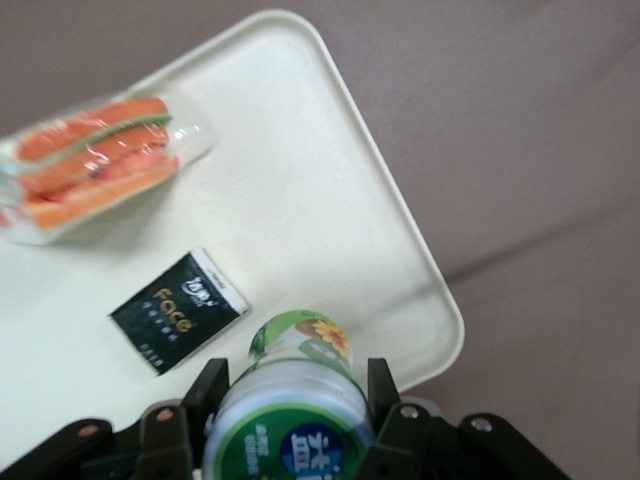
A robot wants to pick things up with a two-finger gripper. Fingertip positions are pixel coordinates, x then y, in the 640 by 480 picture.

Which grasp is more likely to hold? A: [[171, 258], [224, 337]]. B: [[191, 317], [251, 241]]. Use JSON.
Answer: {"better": "A", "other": "finger_hits_object"}

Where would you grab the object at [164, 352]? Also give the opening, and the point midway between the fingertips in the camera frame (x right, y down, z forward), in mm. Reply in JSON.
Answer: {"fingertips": [[156, 264], [218, 346]], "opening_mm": 72, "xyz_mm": [-96, 46, 271]}

